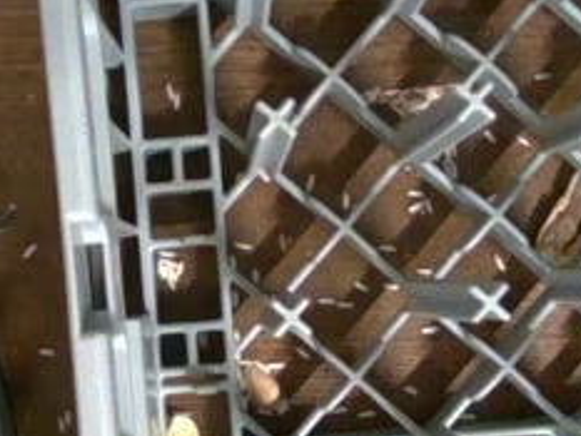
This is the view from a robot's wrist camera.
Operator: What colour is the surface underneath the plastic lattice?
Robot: Dark brown
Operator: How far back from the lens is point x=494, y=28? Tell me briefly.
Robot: The camera is 319mm from point x=494, y=28.
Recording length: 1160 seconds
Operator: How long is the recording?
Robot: The recording is 1160 seconds long.
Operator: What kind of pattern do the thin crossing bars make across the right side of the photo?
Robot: A diamond-shaped grid
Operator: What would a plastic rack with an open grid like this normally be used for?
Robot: It is normally used to hold things while letting water or air pass through.
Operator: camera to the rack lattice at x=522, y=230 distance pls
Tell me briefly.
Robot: That's 317mm.
